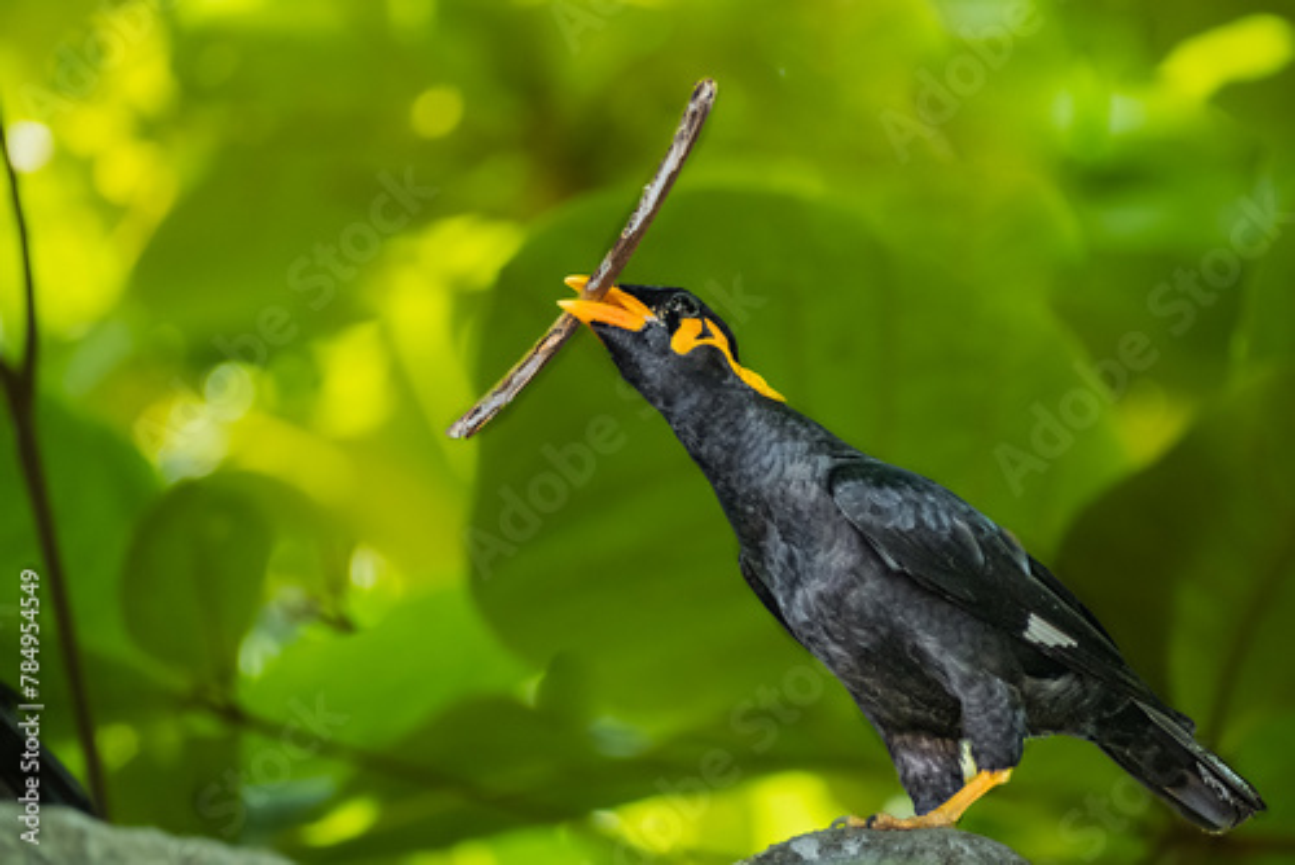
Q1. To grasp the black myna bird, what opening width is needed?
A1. 73 mm.

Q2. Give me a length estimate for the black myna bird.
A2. 294 mm.

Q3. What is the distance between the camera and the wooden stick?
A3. 721 mm.

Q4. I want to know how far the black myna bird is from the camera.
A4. 747 mm.

